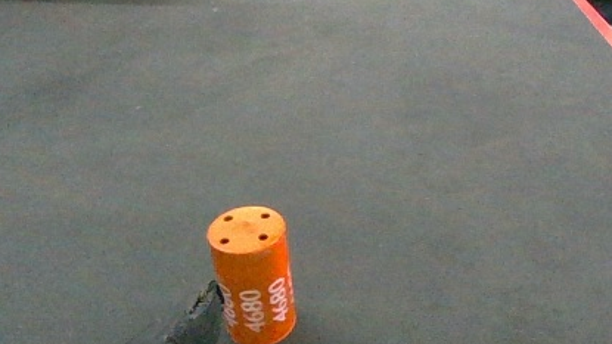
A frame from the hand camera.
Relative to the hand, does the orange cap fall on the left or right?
Left.
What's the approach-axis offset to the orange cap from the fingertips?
192 millimeters.
